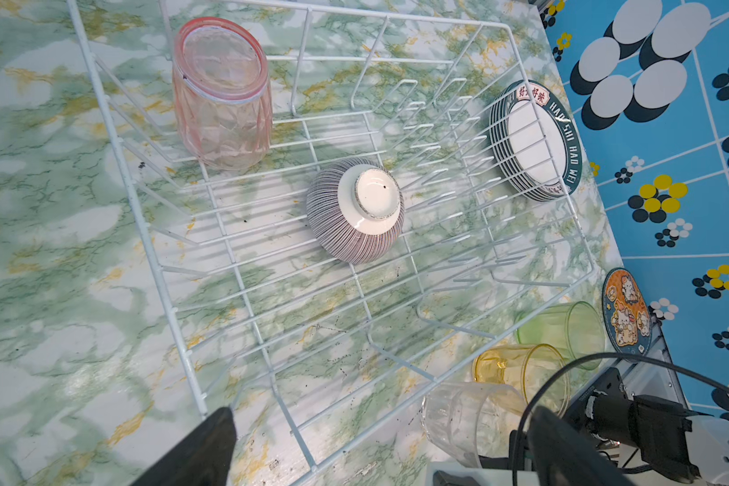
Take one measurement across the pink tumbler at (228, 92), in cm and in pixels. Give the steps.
True size ≈ 6.8 cm
Endpoints: (175, 97), (269, 89)
Size in pixels = √((269 - 175)² + (97 - 89)²) = 94 px
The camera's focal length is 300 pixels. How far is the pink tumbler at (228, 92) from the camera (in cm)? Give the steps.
Distance = focal length × true size / size in pixels = 300 × 6.8 / 94 = 21.7 cm
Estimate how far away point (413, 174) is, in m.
0.431
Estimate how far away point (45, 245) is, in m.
0.243
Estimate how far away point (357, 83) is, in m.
0.372
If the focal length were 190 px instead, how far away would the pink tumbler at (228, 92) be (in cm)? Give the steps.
Distance = focal length × true size / size in pixels = 190 × 6.8 / 94 = 13.7 cm
